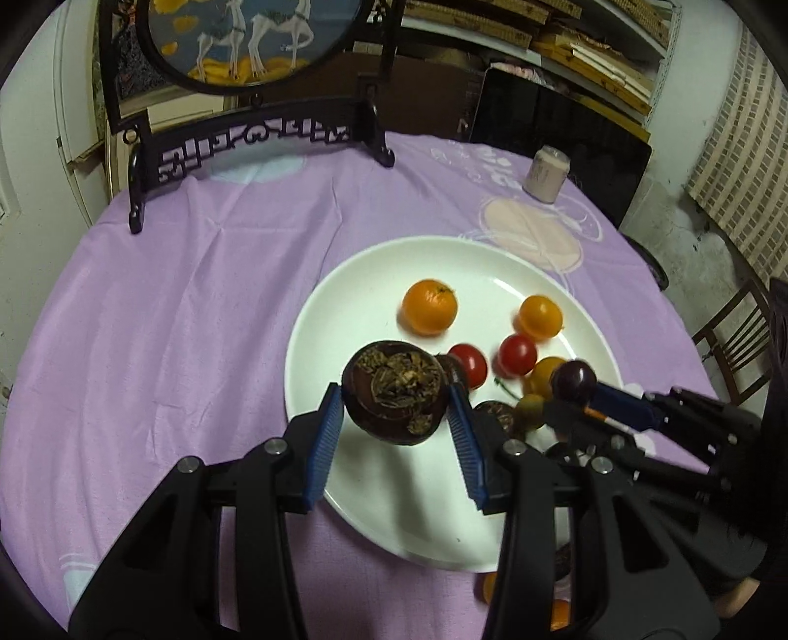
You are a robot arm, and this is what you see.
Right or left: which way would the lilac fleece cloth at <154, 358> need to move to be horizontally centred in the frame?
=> Right
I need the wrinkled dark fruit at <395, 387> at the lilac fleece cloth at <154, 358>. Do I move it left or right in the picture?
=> Left
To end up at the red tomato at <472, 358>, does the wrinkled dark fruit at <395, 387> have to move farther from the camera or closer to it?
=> Farther
